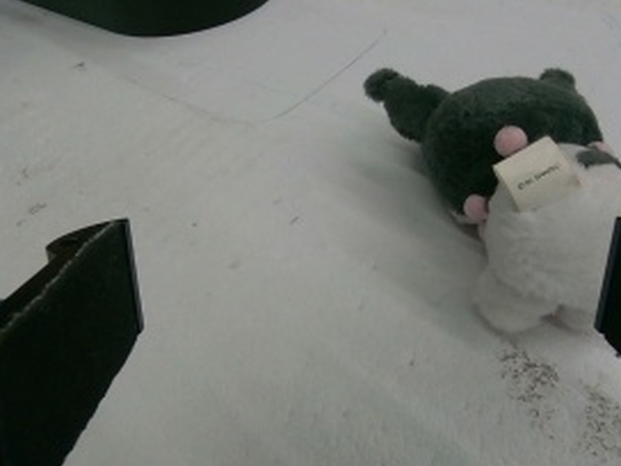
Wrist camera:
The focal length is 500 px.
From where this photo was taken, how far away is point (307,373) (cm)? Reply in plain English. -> I'd say 16.6 cm.
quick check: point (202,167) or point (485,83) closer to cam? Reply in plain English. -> Point (485,83) is nearer the lens.
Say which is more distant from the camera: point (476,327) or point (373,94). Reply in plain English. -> Point (373,94) is the more distant one.
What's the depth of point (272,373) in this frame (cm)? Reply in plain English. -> 16.7 cm.
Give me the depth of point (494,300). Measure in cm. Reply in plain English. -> It's about 15.8 cm away.
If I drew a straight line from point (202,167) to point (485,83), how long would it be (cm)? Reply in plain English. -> Estimated: 13.6 cm.
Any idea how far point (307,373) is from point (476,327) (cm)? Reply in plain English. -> Looks like 6.0 cm.
